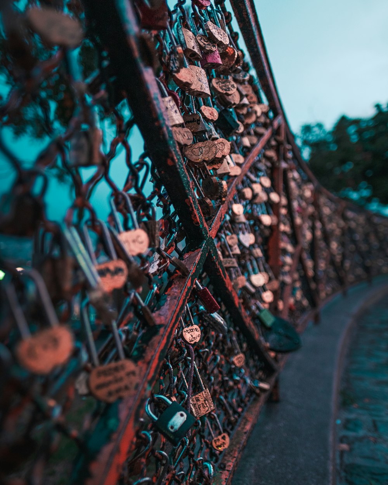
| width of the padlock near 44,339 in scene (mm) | 38 |
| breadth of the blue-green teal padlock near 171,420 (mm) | 41 |
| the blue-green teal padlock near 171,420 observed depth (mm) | 477 |
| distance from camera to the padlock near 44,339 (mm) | 294 |
